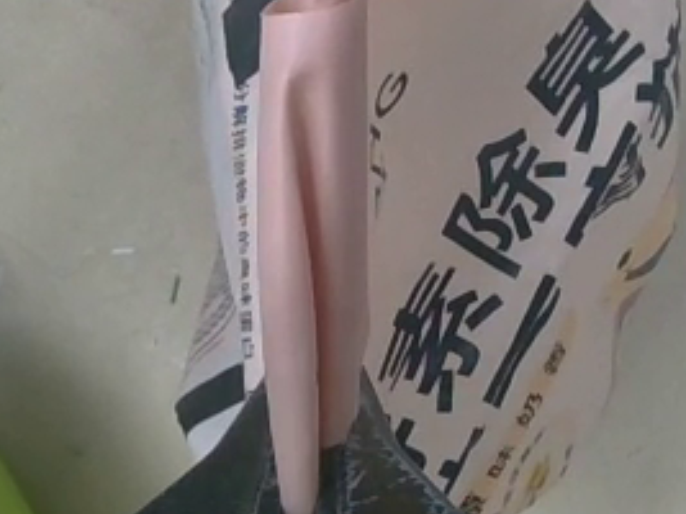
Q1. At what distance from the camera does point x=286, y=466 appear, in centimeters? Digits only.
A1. 10.2

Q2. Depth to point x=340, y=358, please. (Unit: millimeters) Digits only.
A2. 105

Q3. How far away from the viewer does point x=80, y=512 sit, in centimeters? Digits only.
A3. 38.2

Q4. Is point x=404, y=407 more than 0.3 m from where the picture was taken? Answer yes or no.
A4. no

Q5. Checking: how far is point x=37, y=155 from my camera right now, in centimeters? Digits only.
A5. 40.4

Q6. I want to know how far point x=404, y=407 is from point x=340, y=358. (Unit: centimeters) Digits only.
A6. 7.0

